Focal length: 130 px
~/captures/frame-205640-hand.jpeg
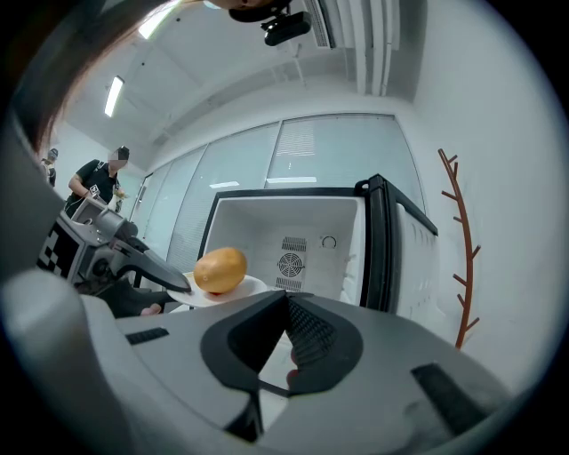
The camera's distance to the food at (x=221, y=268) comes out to 15.8 cm.
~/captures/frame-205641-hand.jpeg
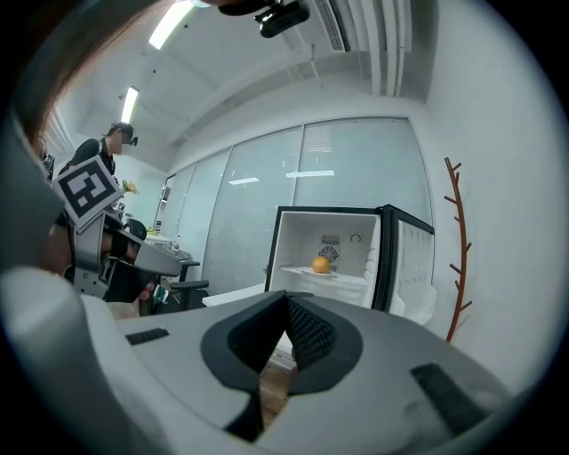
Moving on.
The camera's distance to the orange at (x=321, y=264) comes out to 47.8 cm.
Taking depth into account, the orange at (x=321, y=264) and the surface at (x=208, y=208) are 168.1 cm apart.
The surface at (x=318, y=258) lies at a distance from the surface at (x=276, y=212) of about 73.4 cm.
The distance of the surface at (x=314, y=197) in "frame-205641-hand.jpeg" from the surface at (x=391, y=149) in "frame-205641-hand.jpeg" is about 76.9 cm.
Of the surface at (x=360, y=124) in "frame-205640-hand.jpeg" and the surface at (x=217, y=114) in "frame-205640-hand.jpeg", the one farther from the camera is the surface at (x=217, y=114) in "frame-205640-hand.jpeg".
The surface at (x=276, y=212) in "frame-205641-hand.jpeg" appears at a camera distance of 116.4 cm.
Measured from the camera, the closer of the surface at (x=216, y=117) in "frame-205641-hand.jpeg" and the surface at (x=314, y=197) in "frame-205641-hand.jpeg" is the surface at (x=314, y=197) in "frame-205641-hand.jpeg".
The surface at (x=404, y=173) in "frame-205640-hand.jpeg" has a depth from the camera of 65.3 cm.
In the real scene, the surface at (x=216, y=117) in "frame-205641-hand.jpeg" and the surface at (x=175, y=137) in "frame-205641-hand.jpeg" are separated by 162.4 cm, point to point.
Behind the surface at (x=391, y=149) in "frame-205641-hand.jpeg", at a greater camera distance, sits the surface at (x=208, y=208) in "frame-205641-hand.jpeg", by 81.5 cm.
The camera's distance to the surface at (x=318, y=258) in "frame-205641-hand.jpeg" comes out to 50.1 cm.
